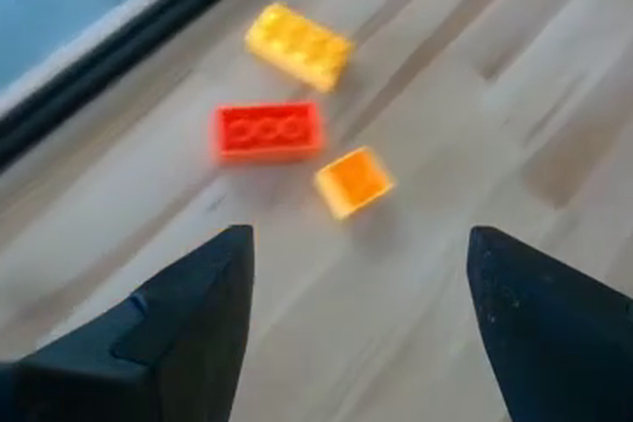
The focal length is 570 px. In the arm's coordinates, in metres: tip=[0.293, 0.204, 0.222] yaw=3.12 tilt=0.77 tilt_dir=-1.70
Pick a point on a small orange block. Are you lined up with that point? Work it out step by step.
Small orange block: at (353, 180)
Spot straight below the gripper: (297, 356)
Offset right in the image: about 0.031 m
Offset up in the image: about 0.101 m
Image right, in the arm's axes = (cos(yaw), sin(yaw)) = (cos(3.12), sin(3.12)) = (-1.000, 0.022)
Image up, in the arm's axes = (-sin(yaw), cos(yaw)) = (-0.022, -1.000)
Move = offset right * image right + offset up * image up = 0.031 * (-1.000, 0.022) + 0.101 * (-0.022, -1.000) = (-0.033, -0.100) m
Target = tip + move = (0.293, 0.204) + (-0.033, -0.100) = (0.260, 0.104) m
Distance to move = sqrt((-0.033)^2 + (-0.100)^2) = 0.105 m
Lined up (within 0.02 m)? 0.105 >= 0.02, so no
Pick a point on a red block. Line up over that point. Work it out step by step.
Red block: at (271, 133)
Spot straight below the gripper: (297, 356)
Offset right in the image: about -0.021 m
Offset up in the image: about 0.133 m
Image right, in the arm's axes = (cos(yaw), sin(yaw)) = (cos(3.12), sin(3.12)) = (-1.000, 0.022)
Image up, in the arm's axes = (-sin(yaw), cos(yaw)) = (-0.022, -1.000)
Move = offset right * image right + offset up * image up = -0.021 * (-1.000, 0.022) + 0.133 * (-0.022, -1.000) = (0.018, -0.133) m
Target = tip + move = (0.293, 0.204) + (0.018, -0.133) = (0.311, 0.071) m
Distance to move = sqrt(0.018^2 + (-0.133)^2) = 0.134 m
Lined up before moving (within 0.02 m)? 0.134 >= 0.02, so no
